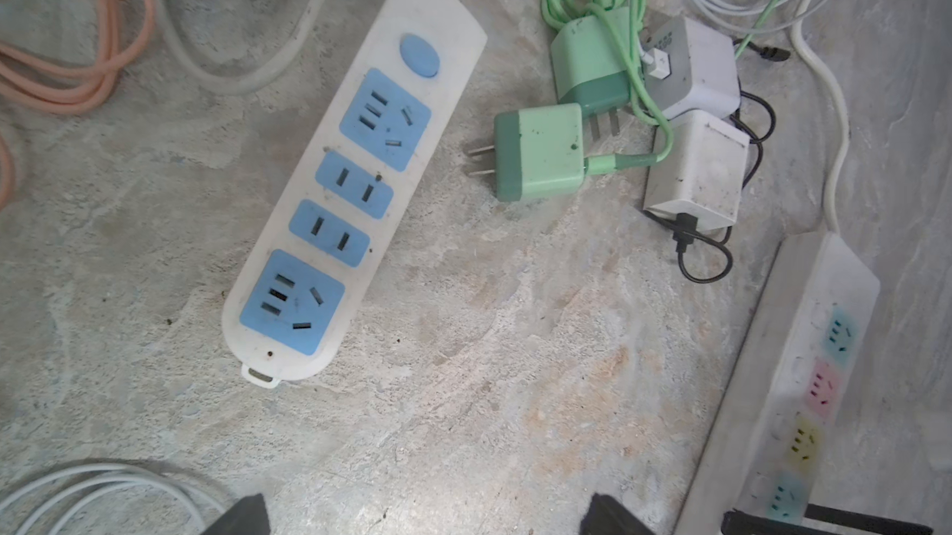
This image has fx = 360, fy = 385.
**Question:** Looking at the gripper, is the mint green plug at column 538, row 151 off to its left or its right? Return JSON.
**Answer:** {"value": "right"}

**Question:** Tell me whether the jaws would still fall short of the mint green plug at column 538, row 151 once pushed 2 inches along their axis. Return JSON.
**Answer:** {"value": true}

